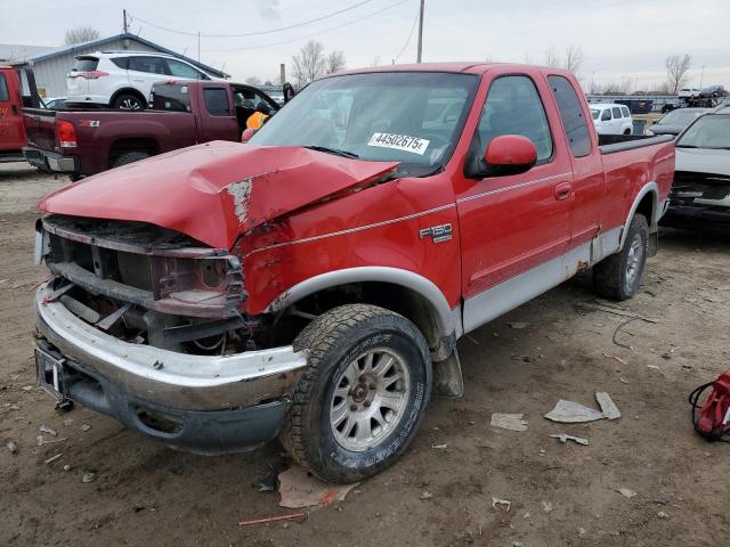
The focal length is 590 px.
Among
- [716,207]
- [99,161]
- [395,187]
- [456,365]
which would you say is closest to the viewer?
[395,187]

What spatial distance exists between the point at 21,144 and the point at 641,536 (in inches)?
545

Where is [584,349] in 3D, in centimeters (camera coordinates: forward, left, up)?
(446, -166, -57)

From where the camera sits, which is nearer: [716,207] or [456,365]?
[456,365]

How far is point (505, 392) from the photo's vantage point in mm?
3768

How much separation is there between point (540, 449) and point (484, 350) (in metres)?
1.32

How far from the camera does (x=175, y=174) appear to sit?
2545 mm

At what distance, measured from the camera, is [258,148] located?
9.03ft

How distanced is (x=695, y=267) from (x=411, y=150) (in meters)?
5.12

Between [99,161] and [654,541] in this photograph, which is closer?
[654,541]

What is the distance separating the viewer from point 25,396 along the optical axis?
367cm

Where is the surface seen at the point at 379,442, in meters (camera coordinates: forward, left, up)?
(2.86, -0.07, -0.82)

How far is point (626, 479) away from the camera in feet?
9.48

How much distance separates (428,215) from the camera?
288 centimetres

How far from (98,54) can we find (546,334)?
15231mm

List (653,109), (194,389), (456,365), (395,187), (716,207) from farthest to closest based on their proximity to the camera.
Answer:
(653,109)
(716,207)
(456,365)
(395,187)
(194,389)

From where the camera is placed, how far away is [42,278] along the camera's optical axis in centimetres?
589

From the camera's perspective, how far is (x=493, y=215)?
3281 mm

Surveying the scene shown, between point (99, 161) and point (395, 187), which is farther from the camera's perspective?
point (99, 161)

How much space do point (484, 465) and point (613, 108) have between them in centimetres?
2129

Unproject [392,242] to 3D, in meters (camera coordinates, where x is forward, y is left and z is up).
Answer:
(2.74, -0.13, 0.15)

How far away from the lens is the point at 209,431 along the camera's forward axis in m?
2.27

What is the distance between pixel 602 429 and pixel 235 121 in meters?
9.11
